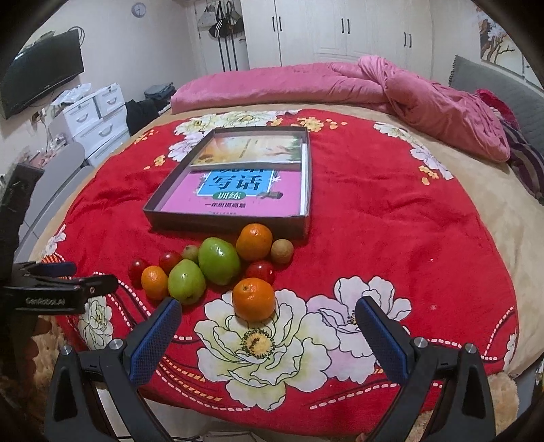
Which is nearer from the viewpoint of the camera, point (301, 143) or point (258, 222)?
point (258, 222)

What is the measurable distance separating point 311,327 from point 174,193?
0.964ft

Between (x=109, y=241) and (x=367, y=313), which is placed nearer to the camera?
(x=367, y=313)

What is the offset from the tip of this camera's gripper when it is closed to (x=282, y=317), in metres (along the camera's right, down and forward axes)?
(0.011, 0.037, 0.054)

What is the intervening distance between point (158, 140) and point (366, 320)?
0.63 meters

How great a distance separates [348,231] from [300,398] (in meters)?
0.19

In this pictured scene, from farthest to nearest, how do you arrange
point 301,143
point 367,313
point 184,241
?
point 301,143 → point 184,241 → point 367,313

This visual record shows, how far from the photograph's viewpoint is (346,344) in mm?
156

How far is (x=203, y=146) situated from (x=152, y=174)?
12.7cm

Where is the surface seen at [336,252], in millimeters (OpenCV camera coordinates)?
(73, 16, 222)

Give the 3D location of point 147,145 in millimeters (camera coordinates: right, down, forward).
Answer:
(-354, -268, 487)

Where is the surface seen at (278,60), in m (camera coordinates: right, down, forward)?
(0.113, -2.169, 1.859)

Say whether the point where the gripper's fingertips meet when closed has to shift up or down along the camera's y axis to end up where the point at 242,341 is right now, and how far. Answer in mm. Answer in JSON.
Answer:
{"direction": "down", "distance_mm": 58}

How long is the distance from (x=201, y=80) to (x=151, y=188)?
75.5 cm

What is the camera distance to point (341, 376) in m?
0.14

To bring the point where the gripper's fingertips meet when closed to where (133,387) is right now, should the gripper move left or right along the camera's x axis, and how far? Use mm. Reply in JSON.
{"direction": "left", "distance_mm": 45}

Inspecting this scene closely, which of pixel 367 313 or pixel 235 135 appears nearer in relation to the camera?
pixel 367 313

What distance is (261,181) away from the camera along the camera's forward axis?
0.32 metres

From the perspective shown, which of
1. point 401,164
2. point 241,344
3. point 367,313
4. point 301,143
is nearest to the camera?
point 367,313

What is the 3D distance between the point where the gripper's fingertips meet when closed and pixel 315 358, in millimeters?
80

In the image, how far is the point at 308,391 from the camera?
0.14 meters

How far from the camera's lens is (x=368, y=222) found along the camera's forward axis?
0.811 feet

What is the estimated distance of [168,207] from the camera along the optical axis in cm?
29.8

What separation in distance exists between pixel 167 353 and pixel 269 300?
12.1 cm

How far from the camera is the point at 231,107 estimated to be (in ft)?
2.26

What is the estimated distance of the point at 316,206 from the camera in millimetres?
273

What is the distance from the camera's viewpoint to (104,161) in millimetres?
536
